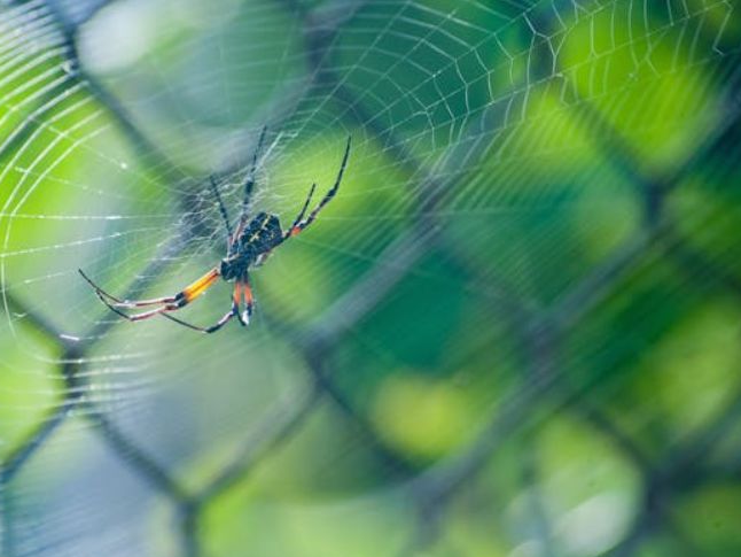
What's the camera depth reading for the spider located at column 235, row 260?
37 centimetres
